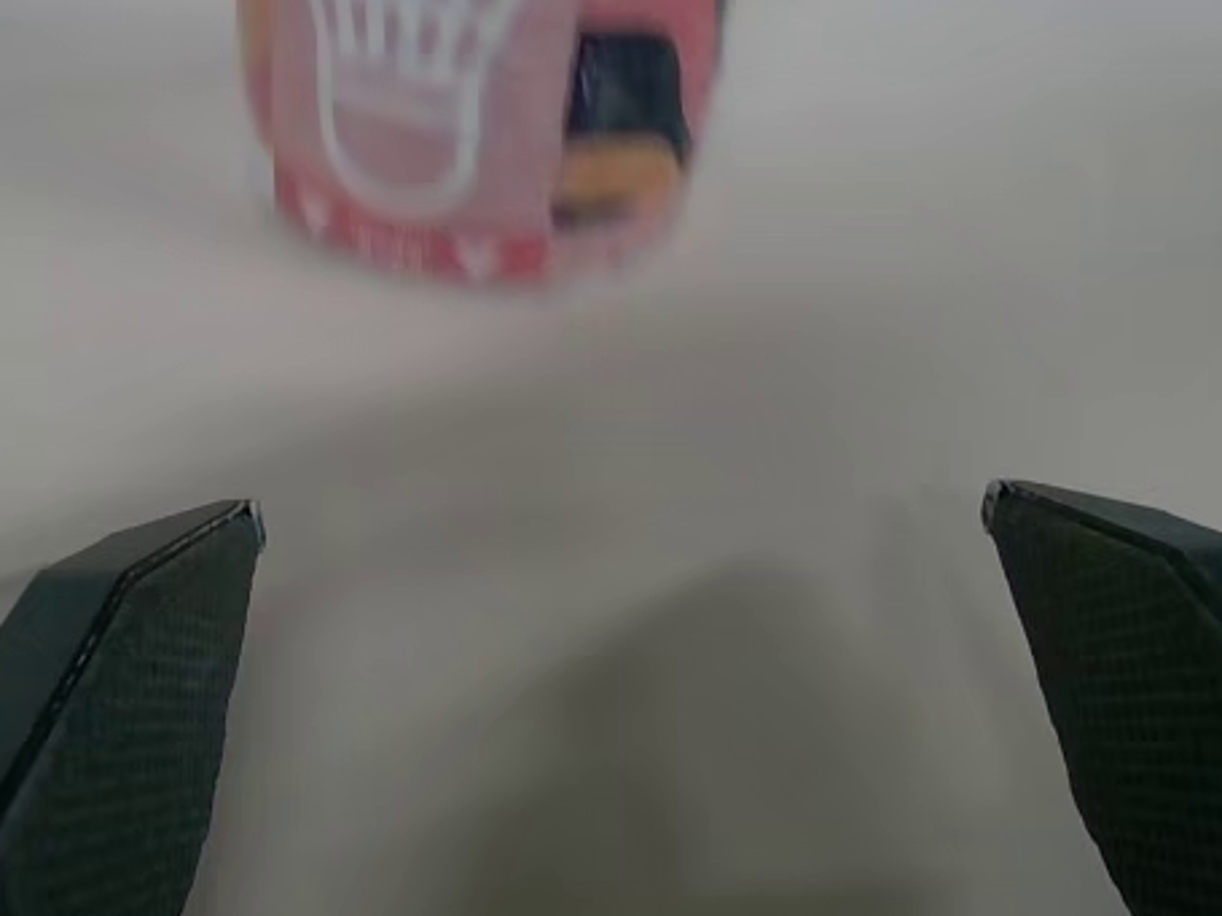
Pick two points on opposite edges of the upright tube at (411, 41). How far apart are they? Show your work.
Real size ≈ 6.3 cm
Edge pixels: (240, 41), (721, 41)
Size in pixels = 721 - 240 = 481 px
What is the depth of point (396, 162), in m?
0.132
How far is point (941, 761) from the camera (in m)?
0.099
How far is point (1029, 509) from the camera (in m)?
0.097
